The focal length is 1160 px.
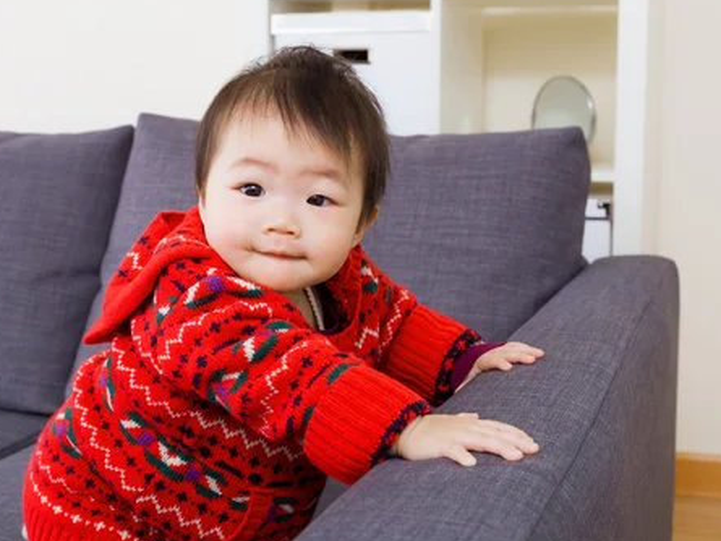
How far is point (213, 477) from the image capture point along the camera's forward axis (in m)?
1.03

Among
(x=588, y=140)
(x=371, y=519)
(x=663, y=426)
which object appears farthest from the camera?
(x=588, y=140)

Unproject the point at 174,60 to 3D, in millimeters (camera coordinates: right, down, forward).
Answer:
(-411, -463, 2570)

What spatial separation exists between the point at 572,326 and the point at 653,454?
20cm

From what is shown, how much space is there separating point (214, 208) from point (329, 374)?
22cm

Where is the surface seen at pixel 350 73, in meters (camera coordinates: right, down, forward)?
(-0.01, -0.18, 1.08)

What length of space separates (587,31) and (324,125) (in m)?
1.47

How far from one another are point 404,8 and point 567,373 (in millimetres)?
1314

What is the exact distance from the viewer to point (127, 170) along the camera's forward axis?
184 cm

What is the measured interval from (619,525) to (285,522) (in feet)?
0.99

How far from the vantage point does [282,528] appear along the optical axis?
107 centimetres

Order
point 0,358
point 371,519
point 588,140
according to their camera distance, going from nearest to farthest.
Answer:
point 371,519 → point 0,358 → point 588,140

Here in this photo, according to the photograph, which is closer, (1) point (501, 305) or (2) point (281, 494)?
(2) point (281, 494)

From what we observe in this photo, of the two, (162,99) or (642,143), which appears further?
(162,99)

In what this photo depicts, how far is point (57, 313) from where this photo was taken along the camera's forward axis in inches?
70.3

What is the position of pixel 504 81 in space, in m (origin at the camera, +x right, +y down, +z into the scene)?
(0.30, -0.39, 2.42)

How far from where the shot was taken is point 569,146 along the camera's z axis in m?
1.63

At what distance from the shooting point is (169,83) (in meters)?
2.57

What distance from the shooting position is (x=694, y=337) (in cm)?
244

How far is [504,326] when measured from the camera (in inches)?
59.7

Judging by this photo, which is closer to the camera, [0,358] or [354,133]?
[354,133]

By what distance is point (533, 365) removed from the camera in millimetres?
1086

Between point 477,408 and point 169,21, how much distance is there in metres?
1.81
